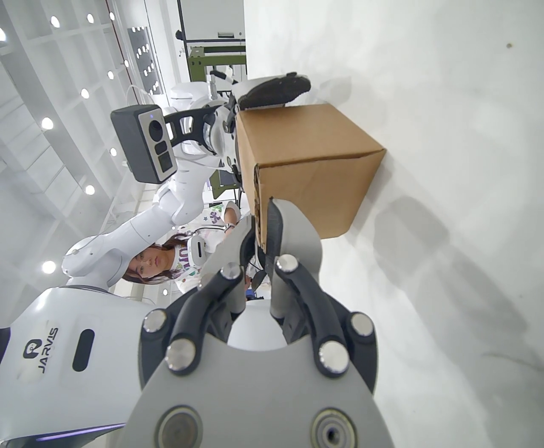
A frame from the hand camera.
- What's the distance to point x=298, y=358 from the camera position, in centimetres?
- Close to 5.8 centimetres.
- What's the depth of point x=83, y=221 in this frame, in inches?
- I'd estimate 170.6 inches.
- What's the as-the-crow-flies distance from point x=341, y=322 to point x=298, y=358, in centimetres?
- That's roughly 2.0 centimetres.
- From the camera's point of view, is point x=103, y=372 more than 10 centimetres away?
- yes
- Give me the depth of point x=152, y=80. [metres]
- 6.011 metres or so.
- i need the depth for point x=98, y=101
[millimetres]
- I'd say 4863 millimetres.
